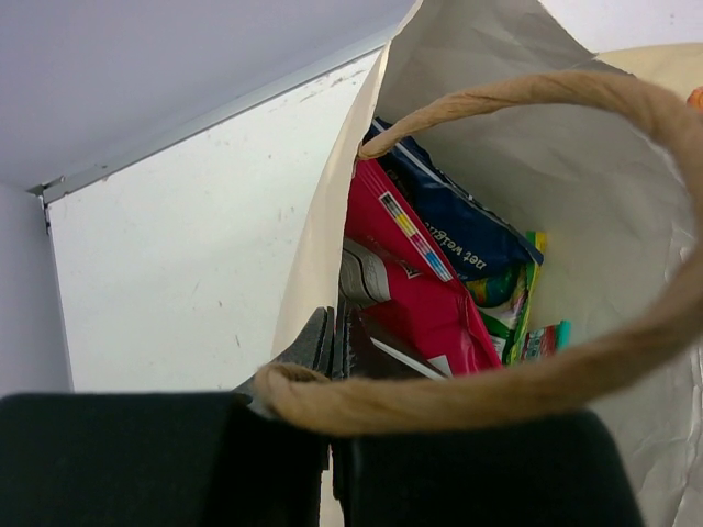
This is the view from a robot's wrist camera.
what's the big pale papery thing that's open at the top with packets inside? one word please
bag

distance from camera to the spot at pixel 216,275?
0.491m

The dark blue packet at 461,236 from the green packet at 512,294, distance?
0.067m

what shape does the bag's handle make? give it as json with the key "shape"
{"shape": "loop"}

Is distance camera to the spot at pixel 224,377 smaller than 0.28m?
no

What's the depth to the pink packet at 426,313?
0.237m

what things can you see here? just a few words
paper bag, twisted handle, colourful packets, black gripper, white surface

